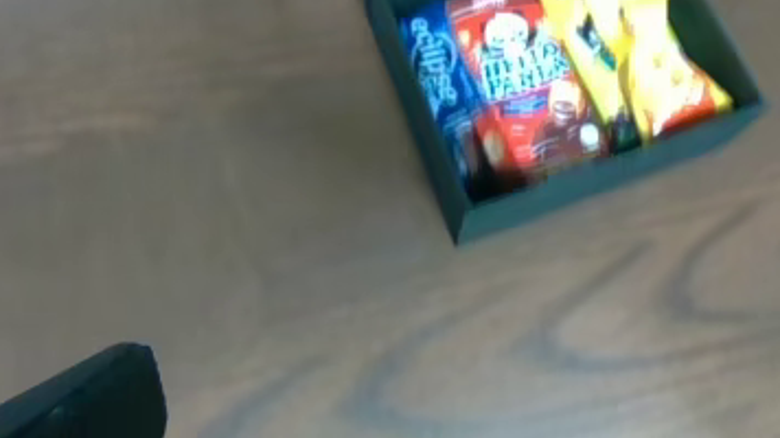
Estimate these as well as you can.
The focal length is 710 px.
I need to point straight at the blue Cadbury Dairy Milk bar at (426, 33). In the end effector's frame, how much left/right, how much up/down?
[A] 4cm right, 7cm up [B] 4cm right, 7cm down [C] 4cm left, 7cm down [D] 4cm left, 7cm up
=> [C]
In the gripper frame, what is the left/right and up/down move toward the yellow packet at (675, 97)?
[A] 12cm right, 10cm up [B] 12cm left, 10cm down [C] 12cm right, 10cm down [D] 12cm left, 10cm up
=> [C]
